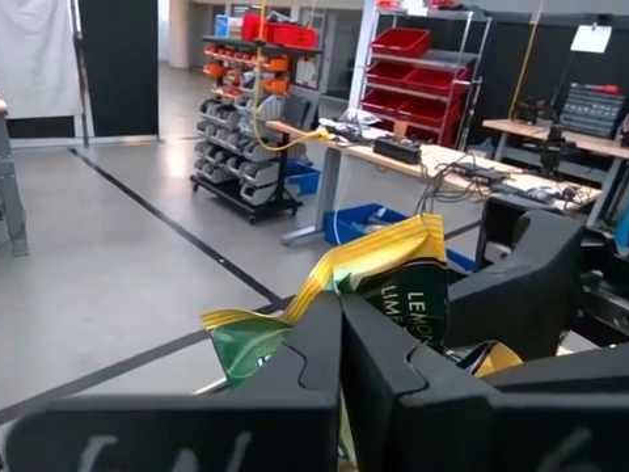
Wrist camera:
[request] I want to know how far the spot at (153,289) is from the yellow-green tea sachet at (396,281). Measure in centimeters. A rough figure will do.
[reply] ~230 cm.
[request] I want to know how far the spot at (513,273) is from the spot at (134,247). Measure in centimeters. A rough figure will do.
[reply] ~274 cm.
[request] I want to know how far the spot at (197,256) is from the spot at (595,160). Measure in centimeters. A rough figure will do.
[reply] ~313 cm.
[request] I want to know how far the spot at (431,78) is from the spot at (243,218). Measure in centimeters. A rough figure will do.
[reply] ~274 cm.
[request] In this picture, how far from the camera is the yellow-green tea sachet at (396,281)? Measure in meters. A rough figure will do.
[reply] ~0.10 m.
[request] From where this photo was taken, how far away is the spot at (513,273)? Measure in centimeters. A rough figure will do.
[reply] ~15 cm.
